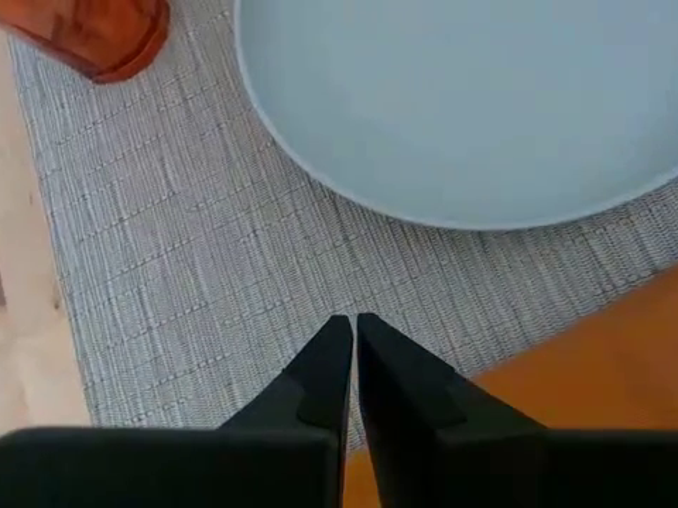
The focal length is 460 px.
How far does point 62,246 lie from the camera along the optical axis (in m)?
0.22

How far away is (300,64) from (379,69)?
3.6 cm

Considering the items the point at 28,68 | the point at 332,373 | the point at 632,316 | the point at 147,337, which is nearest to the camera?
the point at 332,373

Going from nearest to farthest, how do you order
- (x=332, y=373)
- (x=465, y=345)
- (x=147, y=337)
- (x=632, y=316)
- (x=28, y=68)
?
(x=332, y=373), (x=632, y=316), (x=465, y=345), (x=147, y=337), (x=28, y=68)

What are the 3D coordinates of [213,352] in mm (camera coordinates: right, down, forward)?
(-55, 43, 198)

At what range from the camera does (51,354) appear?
0.21 m

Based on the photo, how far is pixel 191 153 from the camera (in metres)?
0.22

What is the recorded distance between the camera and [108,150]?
0.23m

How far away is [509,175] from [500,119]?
24mm

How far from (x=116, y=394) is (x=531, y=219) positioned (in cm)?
19.0

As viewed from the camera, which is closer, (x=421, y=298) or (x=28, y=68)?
(x=421, y=298)

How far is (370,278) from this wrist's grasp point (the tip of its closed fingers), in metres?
0.08

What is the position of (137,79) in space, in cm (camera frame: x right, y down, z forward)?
(-10.4, -9.0, 23.0)

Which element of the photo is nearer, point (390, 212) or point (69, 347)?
point (390, 212)

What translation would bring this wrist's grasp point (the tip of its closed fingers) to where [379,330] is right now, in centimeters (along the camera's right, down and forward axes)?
(0.4, -0.4, -1.4)

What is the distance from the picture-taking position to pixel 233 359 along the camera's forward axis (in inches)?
7.69

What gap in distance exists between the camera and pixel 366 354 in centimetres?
9.0

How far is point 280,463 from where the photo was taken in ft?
0.11

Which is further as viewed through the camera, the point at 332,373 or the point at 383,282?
the point at 383,282

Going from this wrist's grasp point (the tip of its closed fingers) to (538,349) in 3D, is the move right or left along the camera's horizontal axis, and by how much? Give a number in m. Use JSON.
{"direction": "right", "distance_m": 0.064}

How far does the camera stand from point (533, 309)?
175 millimetres

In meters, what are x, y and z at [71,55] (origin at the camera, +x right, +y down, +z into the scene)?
(-0.127, -0.094, 0.209)

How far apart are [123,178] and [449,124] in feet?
0.51

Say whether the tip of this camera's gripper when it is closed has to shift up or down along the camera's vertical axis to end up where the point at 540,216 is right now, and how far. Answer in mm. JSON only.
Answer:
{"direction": "up", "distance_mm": 33}

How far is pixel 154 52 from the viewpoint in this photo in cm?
22.8

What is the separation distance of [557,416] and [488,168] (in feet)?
0.30

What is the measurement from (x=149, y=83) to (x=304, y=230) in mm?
116
